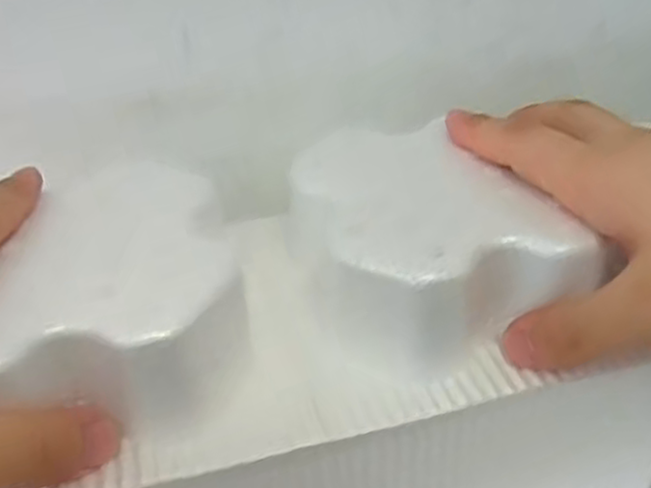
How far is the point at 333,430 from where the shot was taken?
259 millimetres

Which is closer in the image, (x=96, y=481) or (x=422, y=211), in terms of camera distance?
(x=96, y=481)

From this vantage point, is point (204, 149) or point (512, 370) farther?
point (204, 149)

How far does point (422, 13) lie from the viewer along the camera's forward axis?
36.0 cm

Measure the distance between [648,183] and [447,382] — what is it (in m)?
0.100

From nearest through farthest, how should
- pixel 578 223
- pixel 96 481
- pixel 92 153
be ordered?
1. pixel 96 481
2. pixel 578 223
3. pixel 92 153

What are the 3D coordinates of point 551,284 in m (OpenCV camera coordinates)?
(0.082, 0.015, 0.271)

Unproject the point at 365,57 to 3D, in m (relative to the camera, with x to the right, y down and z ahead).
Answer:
(0.019, -0.091, 0.365)

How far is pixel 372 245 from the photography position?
0.267 m

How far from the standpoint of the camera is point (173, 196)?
0.300 meters

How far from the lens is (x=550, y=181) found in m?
0.282

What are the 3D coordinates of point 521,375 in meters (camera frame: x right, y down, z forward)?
(0.074, 0.050, 0.280)

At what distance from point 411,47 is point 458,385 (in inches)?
6.81

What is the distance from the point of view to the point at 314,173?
1.021 ft

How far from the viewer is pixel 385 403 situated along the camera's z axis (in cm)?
27.0

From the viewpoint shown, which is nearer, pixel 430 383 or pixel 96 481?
pixel 96 481

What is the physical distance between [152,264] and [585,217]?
15.6 centimetres

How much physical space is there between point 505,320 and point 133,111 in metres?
0.199

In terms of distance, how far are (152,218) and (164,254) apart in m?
0.026

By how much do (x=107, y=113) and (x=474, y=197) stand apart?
0.588 ft

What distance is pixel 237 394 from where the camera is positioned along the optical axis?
26.7 centimetres

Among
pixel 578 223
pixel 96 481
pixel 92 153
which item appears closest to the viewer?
pixel 96 481

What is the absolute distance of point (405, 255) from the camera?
25.9 cm
